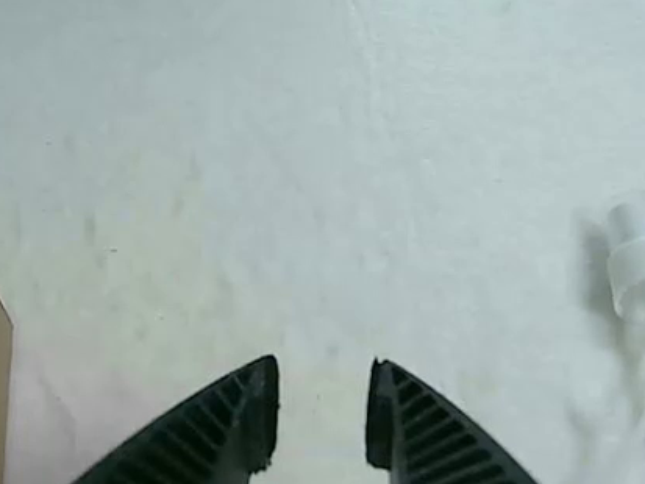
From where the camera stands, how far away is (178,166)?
0.846 ft

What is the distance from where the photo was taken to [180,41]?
0.984 feet

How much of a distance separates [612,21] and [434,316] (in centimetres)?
18.5

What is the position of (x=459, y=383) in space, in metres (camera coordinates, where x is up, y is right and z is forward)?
(-0.043, 0.042, 0.212)

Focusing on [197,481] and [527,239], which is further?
[527,239]

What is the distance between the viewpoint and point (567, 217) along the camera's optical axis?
0.254 meters

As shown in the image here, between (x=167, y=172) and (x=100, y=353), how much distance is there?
0.075 meters

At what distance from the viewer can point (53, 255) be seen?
0.760ft

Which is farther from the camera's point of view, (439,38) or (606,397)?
(439,38)

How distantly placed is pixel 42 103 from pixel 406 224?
0.482 feet

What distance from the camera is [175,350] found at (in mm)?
213

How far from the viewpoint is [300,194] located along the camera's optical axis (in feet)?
0.830

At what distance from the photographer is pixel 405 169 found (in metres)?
0.263

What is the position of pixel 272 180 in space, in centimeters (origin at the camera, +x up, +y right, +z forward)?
(2.2, -1.8, 25.7)

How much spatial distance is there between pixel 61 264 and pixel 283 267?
2.84 inches

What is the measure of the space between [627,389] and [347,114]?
0.142 meters

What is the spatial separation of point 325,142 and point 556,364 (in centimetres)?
11.6

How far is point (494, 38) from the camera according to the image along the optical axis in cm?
31.2

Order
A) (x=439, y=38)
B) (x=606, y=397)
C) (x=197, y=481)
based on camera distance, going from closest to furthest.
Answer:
(x=197, y=481) → (x=606, y=397) → (x=439, y=38)

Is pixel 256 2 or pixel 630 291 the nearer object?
pixel 630 291

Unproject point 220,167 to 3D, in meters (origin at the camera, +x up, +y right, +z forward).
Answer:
(0.027, -0.037, 0.258)

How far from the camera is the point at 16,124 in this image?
266mm

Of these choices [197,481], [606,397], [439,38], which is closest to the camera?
[197,481]
